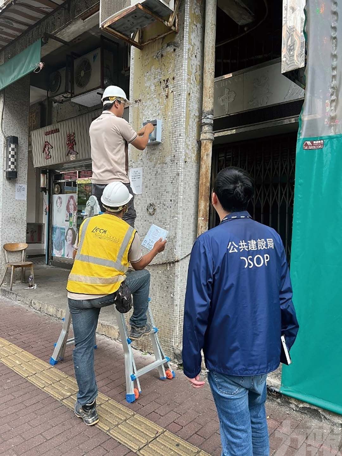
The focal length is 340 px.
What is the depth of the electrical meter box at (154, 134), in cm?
393.8
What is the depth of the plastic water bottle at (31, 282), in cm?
717.6
